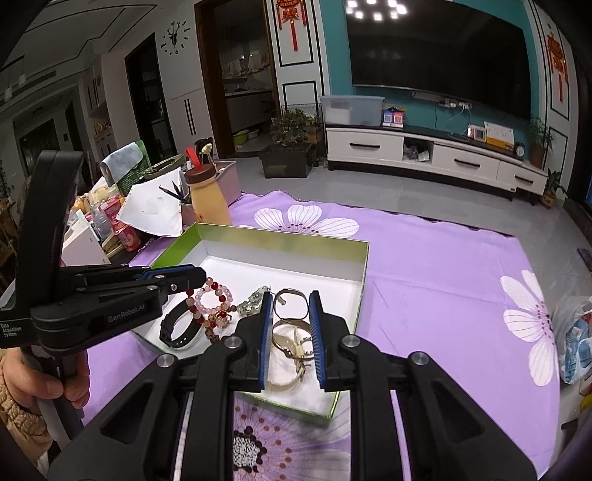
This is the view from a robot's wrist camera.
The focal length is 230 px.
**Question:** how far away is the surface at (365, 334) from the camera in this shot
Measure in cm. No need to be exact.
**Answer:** 25 centimeters

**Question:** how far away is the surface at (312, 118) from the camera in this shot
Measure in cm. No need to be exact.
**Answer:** 174 centimeters

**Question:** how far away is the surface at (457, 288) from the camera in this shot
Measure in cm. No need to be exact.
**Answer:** 27 centimeters

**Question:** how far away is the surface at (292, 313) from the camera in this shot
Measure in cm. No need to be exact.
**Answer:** 28 centimeters

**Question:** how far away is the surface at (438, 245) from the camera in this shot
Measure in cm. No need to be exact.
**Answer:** 35 centimeters

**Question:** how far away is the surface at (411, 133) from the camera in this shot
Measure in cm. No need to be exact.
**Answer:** 137 centimeters

